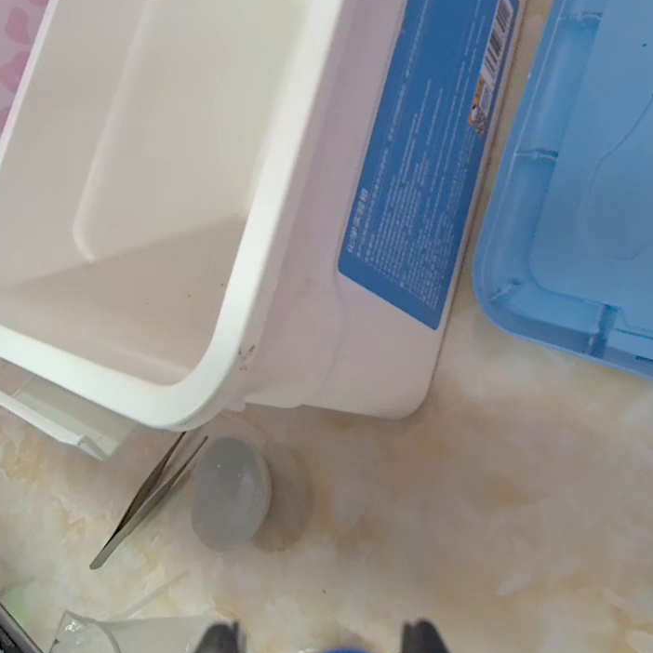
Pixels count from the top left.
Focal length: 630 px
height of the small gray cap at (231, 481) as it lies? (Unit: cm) 2 cm
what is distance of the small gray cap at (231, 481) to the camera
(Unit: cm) 39 cm
